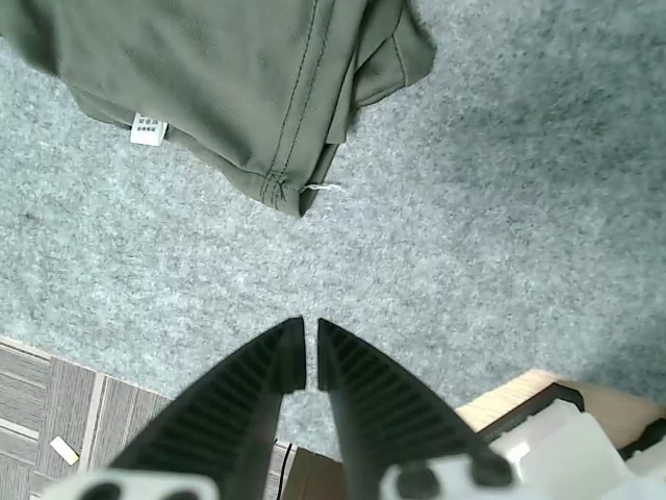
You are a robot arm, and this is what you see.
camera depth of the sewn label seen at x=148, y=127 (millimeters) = 211
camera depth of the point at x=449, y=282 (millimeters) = 230
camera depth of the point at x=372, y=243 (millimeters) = 230
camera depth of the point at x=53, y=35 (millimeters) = 185
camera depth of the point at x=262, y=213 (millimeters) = 235
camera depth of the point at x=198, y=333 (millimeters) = 258
